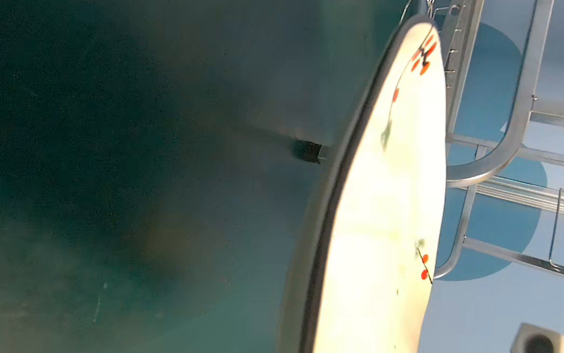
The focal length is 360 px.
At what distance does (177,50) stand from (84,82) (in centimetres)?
4.3

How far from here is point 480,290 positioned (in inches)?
30.51

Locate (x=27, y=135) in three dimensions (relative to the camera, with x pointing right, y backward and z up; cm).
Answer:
(-7.4, -10.5, 1.1)

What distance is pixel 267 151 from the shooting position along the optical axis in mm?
240

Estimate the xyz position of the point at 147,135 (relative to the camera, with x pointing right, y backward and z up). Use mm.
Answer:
(-54, -146, 15)

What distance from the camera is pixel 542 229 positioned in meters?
0.807

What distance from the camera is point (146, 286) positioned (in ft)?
0.547

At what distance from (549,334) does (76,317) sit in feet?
1.015

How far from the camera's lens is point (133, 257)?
0.155 meters

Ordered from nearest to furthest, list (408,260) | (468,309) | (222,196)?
(408,260) < (222,196) < (468,309)

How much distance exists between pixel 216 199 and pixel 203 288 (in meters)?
0.051

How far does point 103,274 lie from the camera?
143mm

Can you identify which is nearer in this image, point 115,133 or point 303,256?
point 303,256

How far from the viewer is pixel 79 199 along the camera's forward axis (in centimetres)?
12.6

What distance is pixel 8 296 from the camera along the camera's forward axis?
11.1 centimetres

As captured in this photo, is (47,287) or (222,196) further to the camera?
(222,196)

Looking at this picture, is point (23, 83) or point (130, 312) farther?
point (130, 312)

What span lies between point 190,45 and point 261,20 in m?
0.056

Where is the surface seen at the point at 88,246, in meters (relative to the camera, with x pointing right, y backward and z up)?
(-0.071, -0.133, -0.024)

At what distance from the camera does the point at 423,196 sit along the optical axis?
180mm

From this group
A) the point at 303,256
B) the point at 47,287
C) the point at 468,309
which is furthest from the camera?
the point at 468,309

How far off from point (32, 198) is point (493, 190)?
93.4cm

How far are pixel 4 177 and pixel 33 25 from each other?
0.040m
